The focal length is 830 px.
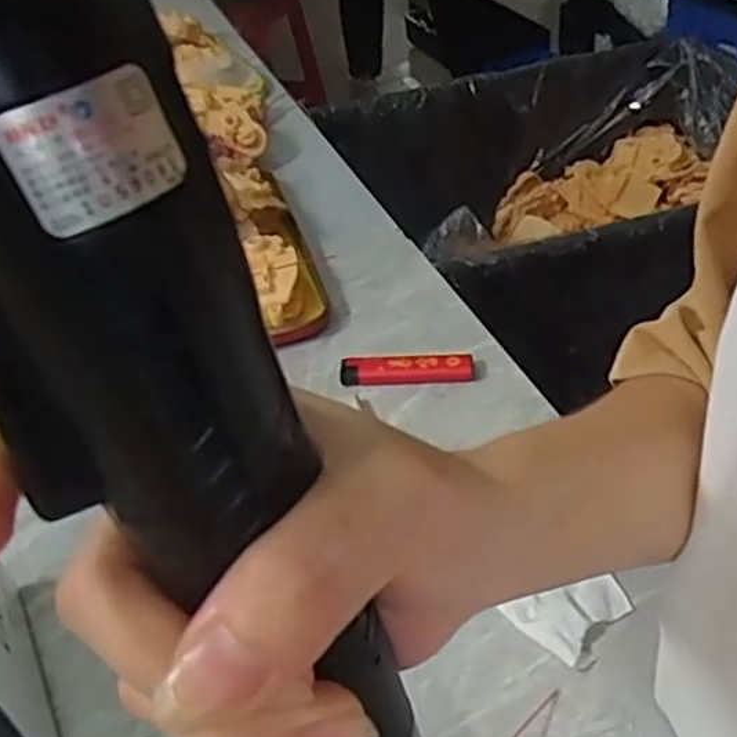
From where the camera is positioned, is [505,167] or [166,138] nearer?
[166,138]

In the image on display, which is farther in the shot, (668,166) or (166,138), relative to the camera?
(668,166)

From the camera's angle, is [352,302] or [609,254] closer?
[352,302]

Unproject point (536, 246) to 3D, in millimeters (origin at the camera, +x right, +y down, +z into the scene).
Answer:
(148, -108, 725)

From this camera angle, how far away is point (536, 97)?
1043 mm

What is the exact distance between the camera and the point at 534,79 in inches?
40.76

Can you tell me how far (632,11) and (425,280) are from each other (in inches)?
69.38

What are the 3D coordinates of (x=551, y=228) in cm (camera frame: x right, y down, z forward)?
(24.4, -18.7, 109.7)

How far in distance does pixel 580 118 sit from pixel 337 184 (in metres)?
0.518

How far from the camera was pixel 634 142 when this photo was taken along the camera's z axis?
42.61 inches

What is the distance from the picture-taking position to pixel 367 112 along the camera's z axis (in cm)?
102.0

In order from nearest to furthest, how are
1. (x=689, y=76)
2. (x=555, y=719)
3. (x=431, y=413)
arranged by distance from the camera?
(x=555, y=719), (x=431, y=413), (x=689, y=76)

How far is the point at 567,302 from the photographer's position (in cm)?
75.0

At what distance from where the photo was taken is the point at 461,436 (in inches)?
18.22

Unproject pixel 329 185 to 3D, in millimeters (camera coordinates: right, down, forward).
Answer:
(-32, -152, 692)

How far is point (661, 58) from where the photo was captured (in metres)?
1.046

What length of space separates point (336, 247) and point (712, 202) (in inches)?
14.69

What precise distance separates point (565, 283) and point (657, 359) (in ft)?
1.406

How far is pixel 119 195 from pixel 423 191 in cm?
98.3

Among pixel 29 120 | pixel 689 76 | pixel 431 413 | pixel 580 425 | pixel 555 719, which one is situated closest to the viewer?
pixel 29 120

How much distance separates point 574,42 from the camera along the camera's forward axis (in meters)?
2.325

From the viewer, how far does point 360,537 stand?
13.8 cm
